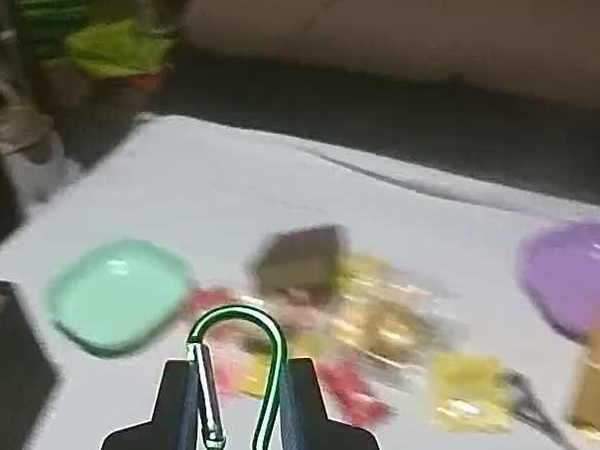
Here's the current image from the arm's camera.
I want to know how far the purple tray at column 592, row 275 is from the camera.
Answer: 50.3 cm
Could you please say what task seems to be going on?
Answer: Picking up and sorting small items
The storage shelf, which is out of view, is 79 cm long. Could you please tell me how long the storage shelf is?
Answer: 79 cm
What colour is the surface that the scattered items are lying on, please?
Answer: White
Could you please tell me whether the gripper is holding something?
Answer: Yes, it is.
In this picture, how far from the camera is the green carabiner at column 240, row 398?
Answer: 47.4 cm
